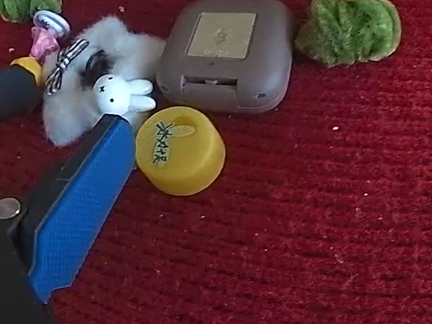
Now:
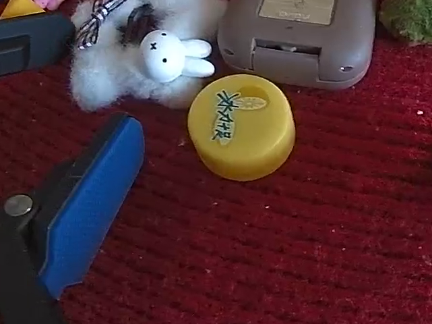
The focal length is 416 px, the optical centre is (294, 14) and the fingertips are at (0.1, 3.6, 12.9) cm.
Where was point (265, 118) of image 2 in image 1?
[194, 143]
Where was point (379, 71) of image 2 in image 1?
[299, 93]
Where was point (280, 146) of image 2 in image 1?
[207, 166]
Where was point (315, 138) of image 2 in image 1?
[243, 156]
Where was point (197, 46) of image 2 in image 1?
[140, 85]
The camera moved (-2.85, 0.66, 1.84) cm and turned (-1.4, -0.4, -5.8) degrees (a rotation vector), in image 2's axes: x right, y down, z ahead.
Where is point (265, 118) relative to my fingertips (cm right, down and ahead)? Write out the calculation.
Match in image 1: (194, 143)
Lens distortion: too large to triangulate
Estimated depth ≈ 11.2 cm
Right of the camera = (x − centre x) × depth ÷ focal length = (265 − 294) × 11.2 ÷ 416 = -0.8 cm
Down from the camera = (y − centre y) × depth ÷ focal length = (118 − 14) × 11.2 ÷ 416 = 2.8 cm
From the fingertips = (right, down, depth) − fingertips = (-0.8, 2.8, 11.2) − (0.1, 3.6, 12.9) = (-0.9, -0.8, -1.7) cm
Would closing now pinch that exact spot? maybe
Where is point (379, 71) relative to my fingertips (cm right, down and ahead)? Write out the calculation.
Match in image 1: (299, 93)
Lens distortion: small
With the camera's turn undone = (299, 93) rotated by (1.4, 0.4, 5.8) degrees = (294, 83)
Disparity in x = 294 − 379 = -85 px
Pixels from centre = 294 − 294 = 0 px
Depth = (focal length × move right − pixels from centre × move ahead) ÷ disparity = (416 × (-2.85) − 0 × 1.84) ÷ (-85) = (-1185.6 − 0) ÷ (-85) = -1185.6 ÷ (-85) = 13.9 cm
Right of the camera = (x − centre x) × depth ÷ focal length = (379 − 294) × 13.9 ÷ 416 = 2.8 cm
Down from the camera = (y − centre y) × depth ÷ focal length = (71 − 14) × 13.9 ÷ 416 = 1.9 cm
From the fingertips = (right, down, depth) − fingertips = (2.8, 1.9, 13.9) − (0.1, 3.6, 12.9) = (2.7, -1.7, 1.0) cm
Would closing now pinch that exact spot? maybe
